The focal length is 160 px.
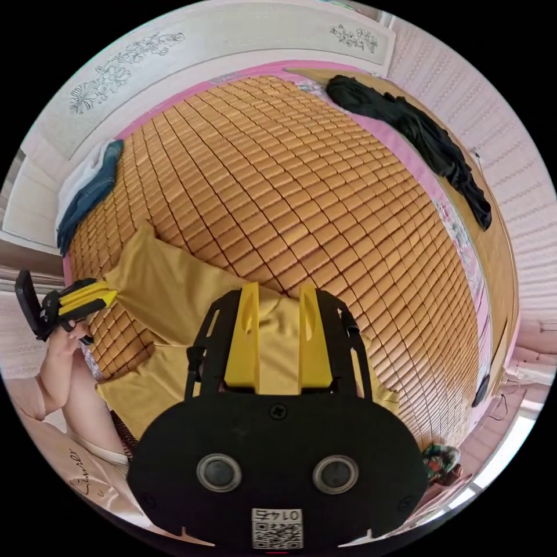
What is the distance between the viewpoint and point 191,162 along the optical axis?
0.27 meters

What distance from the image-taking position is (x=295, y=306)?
246mm

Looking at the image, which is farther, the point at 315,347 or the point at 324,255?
the point at 324,255

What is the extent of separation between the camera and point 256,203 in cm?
26.7

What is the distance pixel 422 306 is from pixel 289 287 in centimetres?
28.9

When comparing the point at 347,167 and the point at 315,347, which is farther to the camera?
the point at 347,167

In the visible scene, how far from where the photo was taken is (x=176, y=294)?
0.807 ft

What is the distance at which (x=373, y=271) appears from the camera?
10.34 inches

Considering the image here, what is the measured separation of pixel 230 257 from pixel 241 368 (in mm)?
217

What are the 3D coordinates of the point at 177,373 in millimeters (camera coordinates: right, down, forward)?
(-178, 158, 230)

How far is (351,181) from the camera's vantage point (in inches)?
10.96

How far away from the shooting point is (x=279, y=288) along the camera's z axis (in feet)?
0.83

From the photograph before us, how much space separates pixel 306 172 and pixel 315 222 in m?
0.11

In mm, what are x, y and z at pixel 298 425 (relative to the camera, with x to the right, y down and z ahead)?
(6, 44, 39)

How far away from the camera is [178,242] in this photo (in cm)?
25.6

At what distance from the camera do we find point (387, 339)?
0.26 m

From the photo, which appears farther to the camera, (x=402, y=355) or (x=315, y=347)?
(x=402, y=355)

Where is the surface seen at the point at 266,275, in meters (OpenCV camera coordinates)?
(-0.019, -0.014, 0.255)

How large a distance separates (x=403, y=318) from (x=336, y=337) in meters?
0.28

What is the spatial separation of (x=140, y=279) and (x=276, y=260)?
259 mm

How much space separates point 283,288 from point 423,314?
307 millimetres
